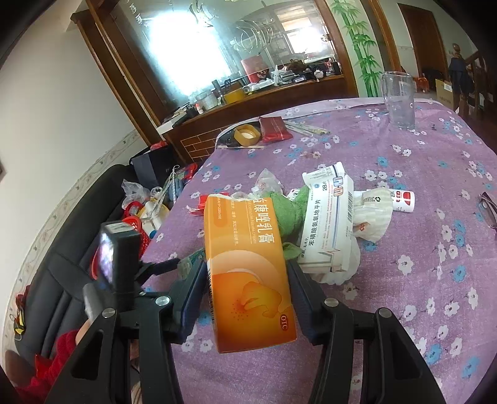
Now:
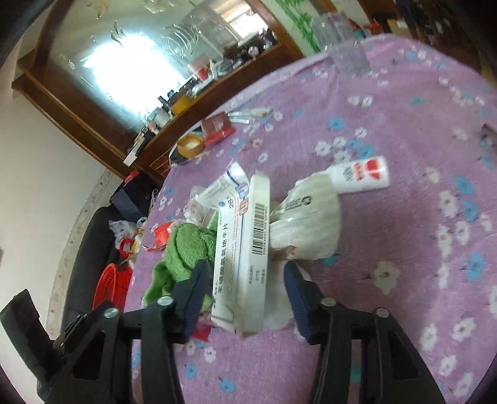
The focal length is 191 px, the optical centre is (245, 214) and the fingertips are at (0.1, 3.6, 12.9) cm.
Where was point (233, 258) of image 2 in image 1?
[328, 221]
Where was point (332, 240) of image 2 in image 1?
[385, 229]
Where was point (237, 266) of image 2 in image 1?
[334, 226]
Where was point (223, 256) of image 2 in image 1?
[315, 220]
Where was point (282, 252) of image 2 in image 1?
[356, 227]
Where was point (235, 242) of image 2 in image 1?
[330, 212]
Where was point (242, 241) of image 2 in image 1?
[338, 212]
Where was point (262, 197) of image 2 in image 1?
[350, 190]
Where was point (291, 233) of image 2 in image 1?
[367, 215]
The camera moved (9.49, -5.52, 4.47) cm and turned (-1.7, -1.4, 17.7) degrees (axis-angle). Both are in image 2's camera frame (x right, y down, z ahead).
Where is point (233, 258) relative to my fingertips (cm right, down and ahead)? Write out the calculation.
Match in image 1: (328, 221)
Lens distortion: too large to triangulate
Depth by eye ≈ 11.6 cm
Right of the camera = (x - centre x) * depth / focal length = (233 - 245) * 11.6 / 191 = -0.7 cm
Down from the camera = (y - centre y) * depth / focal length = (258 - 214) * 11.6 / 191 = 2.7 cm
From the fingertips = (right, down, depth) - fingertips = (-0.7, 2.7, 11.6) - (0.1, 3.6, 12.9) = (-0.8, -0.9, -1.3) cm
Would the fingertips close on that exact spot? maybe
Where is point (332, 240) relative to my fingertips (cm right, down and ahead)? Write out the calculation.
Match in image 1: (385, 229)
Lens distortion: too large to triangulate
Depth by eye ≈ 11.7 cm
Right of the camera ≈ 5.8 cm
Down from the camera ≈ 1.7 cm
From the fingertips = (right, down, depth) - fingertips = (5.8, 1.7, 11.7) - (0.1, 3.6, 12.9) = (5.7, -1.9, -1.2) cm
Would the fingertips close on that exact spot? no
